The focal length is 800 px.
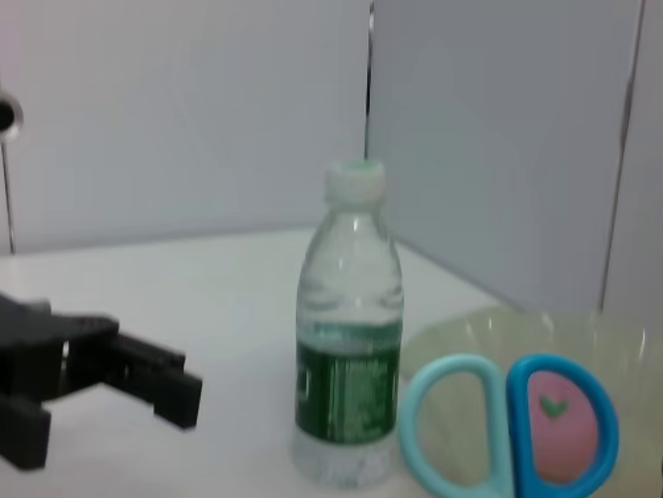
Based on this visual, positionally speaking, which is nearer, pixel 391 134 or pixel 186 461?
pixel 186 461

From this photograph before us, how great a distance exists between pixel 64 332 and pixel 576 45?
457mm

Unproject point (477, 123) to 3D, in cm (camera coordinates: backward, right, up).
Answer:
(-75.8, 13.8, 11.9)

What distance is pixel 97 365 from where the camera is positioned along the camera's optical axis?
0.38 meters

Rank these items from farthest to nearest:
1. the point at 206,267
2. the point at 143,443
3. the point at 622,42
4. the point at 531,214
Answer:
the point at 206,267
the point at 531,214
the point at 622,42
the point at 143,443

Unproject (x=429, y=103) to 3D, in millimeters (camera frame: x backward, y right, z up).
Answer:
(-829, 102, 151)

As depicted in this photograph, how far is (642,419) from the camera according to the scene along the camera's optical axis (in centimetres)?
50.8

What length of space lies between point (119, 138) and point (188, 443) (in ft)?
1.46

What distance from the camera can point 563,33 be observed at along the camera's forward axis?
64.2 centimetres

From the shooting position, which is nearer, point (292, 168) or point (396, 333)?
point (396, 333)

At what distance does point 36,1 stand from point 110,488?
0.52 meters

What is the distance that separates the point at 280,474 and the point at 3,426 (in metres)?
0.20

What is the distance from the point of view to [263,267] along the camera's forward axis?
2.670ft

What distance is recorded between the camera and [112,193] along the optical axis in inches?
33.93

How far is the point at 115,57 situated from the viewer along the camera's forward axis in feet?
2.69

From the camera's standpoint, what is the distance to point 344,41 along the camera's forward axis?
91.2 centimetres

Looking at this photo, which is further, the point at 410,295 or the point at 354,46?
the point at 354,46

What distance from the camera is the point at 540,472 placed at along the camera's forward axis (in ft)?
1.48

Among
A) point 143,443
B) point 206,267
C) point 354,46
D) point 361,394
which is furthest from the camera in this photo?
point 354,46

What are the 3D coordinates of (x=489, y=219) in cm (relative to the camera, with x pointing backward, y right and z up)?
(-75.6, 14.9, 2.8)

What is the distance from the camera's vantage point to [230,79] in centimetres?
87.3

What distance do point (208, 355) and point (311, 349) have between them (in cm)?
20.0

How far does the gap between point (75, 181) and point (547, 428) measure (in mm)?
576
